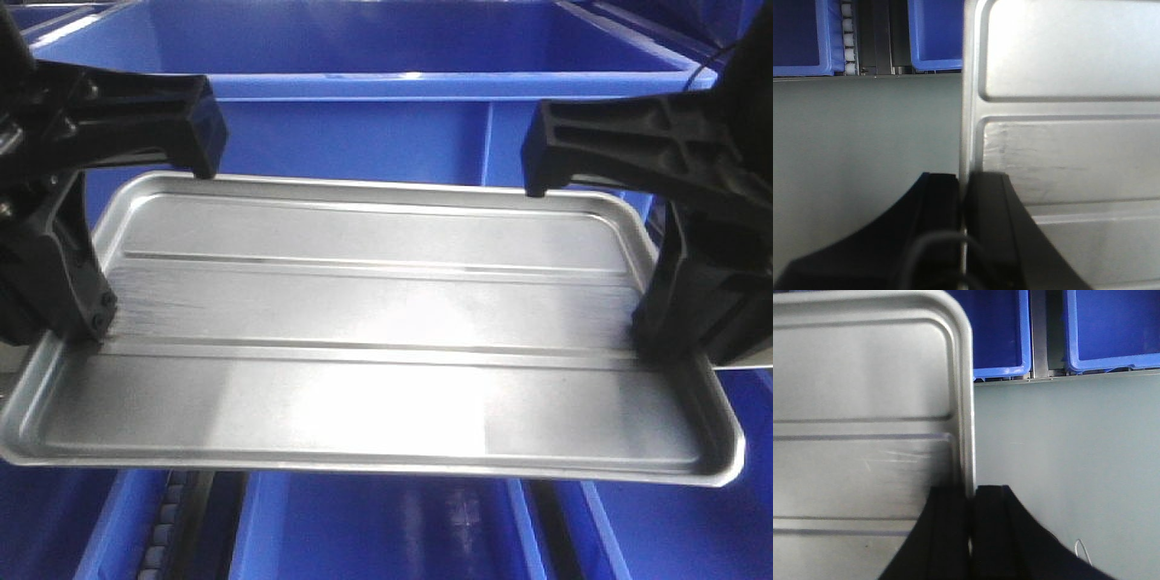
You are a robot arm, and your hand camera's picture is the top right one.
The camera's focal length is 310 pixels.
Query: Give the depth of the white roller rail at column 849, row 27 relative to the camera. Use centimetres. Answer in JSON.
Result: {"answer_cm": 81.0}
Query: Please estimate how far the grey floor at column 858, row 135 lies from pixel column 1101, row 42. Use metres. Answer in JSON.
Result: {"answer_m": 0.882}
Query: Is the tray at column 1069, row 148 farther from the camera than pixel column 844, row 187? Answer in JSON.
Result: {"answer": false}
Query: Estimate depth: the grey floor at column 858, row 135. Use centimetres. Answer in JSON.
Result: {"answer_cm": 92.4}
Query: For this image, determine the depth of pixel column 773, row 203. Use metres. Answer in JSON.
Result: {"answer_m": 0.923}
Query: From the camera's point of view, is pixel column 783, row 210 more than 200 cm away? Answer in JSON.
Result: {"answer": false}
